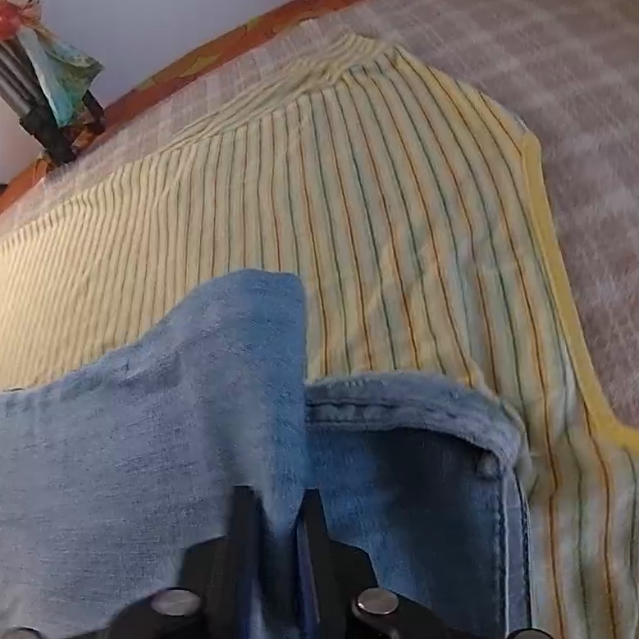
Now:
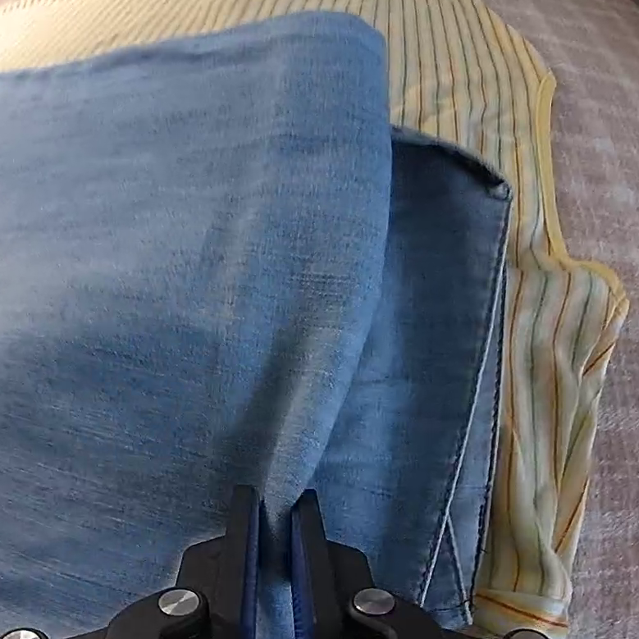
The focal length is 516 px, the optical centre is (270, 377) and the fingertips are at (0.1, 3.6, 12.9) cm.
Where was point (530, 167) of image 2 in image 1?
[543, 303]
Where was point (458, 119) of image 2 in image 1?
[445, 278]
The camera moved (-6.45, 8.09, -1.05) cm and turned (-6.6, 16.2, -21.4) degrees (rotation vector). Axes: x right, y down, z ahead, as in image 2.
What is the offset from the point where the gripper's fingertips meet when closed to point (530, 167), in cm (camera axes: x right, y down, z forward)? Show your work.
Match in image 1: (543, 303)
Lens distortion: too large to triangulate
Depth ≈ 20.8 cm
Right of the camera ≈ 12.4 cm
Down from the camera ≈ -10.0 cm
Offset = (right, down, depth) - fingertips = (12.4, -10.0, 20.8) - (0.1, 3.6, 12.9) = (12.3, -13.6, 7.9) cm
Between the fingers? no
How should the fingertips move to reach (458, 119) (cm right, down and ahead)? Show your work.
Match in image 1: (445, 278)
Lens distortion: too large to triangulate
Depth ≈ 22.2 cm
Right of the camera ≈ 9.5 cm
Down from the camera ≈ -13.0 cm
Offset = (right, down, depth) - fingertips = (9.5, -13.0, 22.2) - (0.1, 3.6, 12.9) = (9.4, -16.6, 9.3) cm
Between the fingers? no
